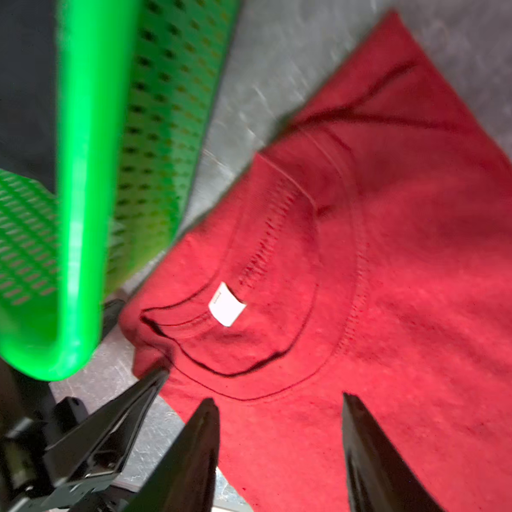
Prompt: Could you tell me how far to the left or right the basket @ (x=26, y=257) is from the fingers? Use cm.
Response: Looks like 16.1 cm left.

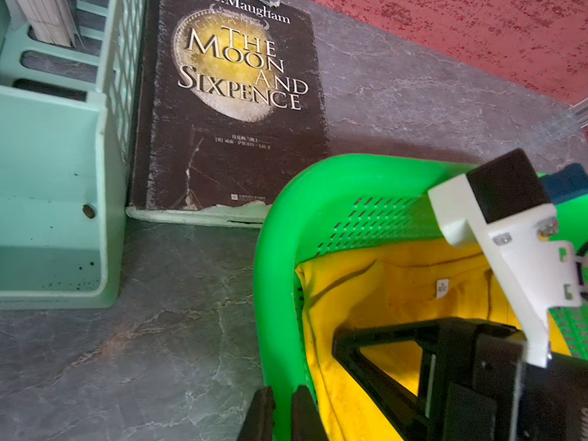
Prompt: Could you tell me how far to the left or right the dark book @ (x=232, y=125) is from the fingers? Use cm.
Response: Looks like 3.9 cm left.

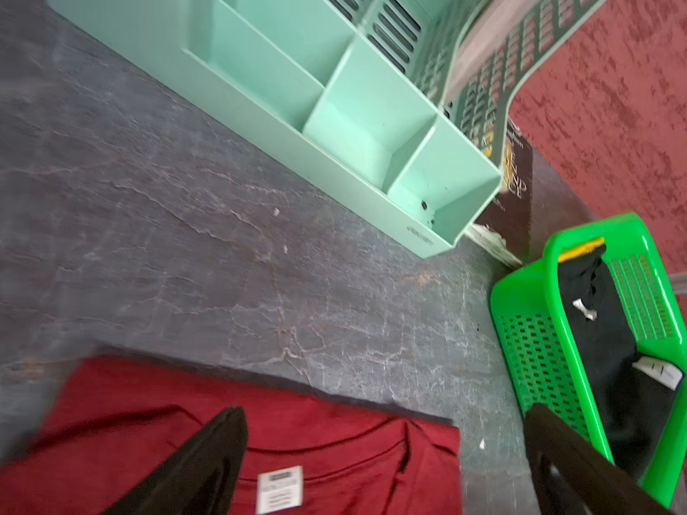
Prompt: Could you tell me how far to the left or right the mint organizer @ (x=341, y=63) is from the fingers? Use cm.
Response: Looks like 2.9 cm left.

